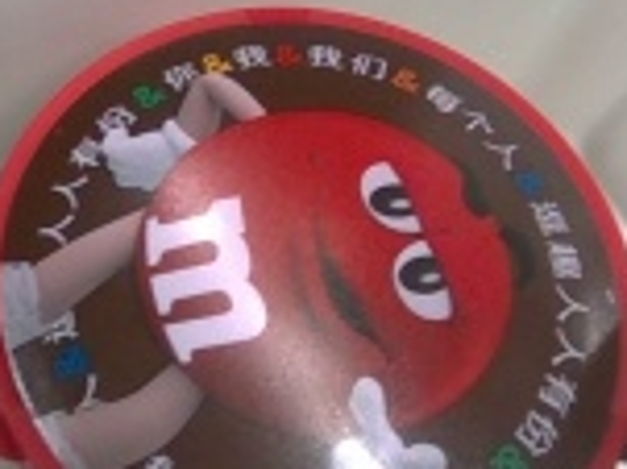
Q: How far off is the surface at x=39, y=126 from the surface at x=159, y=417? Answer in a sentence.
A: Between the surface at x=159, y=417 and the surface at x=39, y=126, the distance is 0.03 metres.
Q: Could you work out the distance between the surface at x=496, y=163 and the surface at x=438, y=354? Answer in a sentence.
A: A string stretched from the surface at x=496, y=163 to the surface at x=438, y=354 would measure 0.02 metres.
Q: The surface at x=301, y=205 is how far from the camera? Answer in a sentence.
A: The camera sees the surface at x=301, y=205 at a depth of 0.09 metres.
